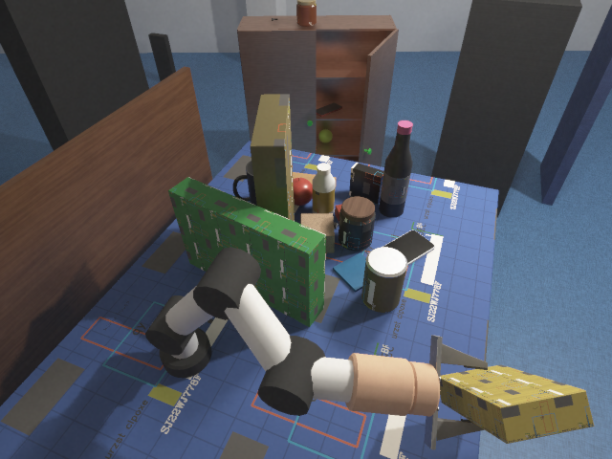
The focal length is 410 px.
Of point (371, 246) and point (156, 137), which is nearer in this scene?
point (371, 246)

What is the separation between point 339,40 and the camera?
195.4 centimetres

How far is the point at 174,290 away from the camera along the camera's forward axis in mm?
833

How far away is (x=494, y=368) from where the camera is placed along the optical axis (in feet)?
1.935

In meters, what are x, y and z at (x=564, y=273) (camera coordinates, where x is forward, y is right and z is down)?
(1.824, 1.145, 0.197)

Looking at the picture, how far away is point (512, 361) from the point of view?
151.6 cm

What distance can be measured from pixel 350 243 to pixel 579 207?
6.045 feet

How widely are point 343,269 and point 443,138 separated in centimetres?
132.0

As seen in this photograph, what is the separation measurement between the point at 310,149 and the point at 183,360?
159.4 cm

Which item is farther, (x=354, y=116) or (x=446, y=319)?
(x=354, y=116)

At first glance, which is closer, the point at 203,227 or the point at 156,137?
the point at 203,227

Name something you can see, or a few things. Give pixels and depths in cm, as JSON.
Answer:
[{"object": "can", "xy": [383, 279], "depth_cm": 71.7}, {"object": "jar", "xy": [357, 223], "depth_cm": 84.8}, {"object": "bottle", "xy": [323, 190], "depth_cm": 93.1}, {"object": "box", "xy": [273, 156], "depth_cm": 66.5}]

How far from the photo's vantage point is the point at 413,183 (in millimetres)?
1088

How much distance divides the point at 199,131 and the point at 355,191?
573mm

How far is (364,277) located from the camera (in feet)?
2.496

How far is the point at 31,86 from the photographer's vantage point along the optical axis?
159.7cm

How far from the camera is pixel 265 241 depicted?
0.675 meters

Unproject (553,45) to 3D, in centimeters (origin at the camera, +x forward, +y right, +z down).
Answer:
(154.4, 92.6, -69.0)
